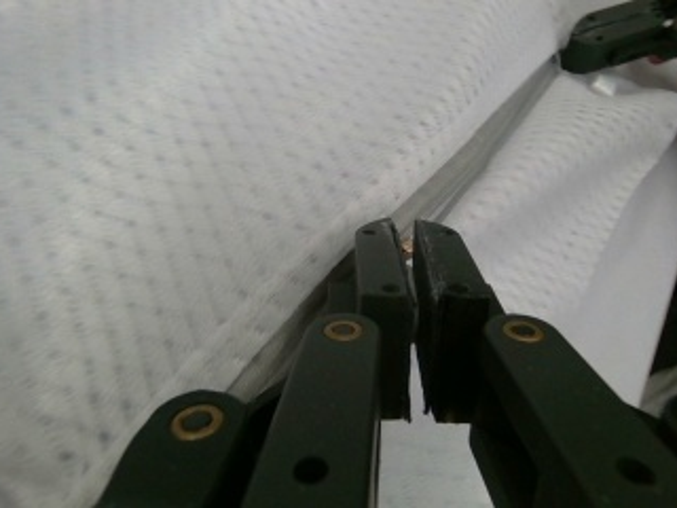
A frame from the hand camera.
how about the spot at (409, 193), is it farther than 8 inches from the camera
No
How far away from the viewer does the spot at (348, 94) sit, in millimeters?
Around 144 millimeters
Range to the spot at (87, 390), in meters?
Around 0.096 meters
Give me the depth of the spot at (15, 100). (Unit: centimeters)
Around 11.2 centimeters
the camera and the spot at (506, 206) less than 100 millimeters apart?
No
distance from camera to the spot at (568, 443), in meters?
Around 0.047 meters
